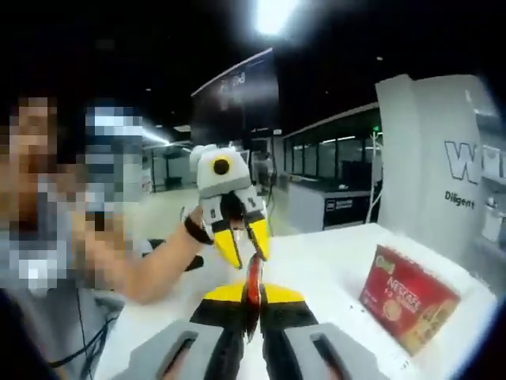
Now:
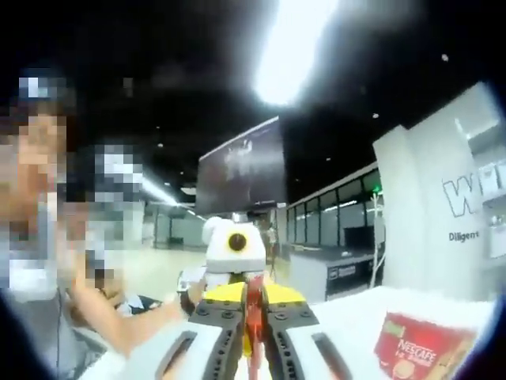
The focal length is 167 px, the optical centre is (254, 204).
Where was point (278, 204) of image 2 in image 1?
[274, 131]
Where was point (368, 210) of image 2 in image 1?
[367, 148]
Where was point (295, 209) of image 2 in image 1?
[292, 139]
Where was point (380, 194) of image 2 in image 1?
[380, 134]
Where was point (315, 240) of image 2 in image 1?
[312, 171]
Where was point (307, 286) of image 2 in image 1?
[304, 215]
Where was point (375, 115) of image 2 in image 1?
[379, 58]
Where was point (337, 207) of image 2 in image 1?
[336, 140]
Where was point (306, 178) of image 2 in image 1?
[303, 109]
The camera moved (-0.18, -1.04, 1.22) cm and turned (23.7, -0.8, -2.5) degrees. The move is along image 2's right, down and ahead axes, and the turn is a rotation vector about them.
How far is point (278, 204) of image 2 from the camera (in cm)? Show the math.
Match in image 1: (274, 131)
Lens distortion: too large to triangulate
Depth by eye ≈ 52.7 cm
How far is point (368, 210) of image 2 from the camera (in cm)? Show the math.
Match in image 1: (367, 148)
Lens distortion: too large to triangulate
Depth by eye ≈ 292.9 cm
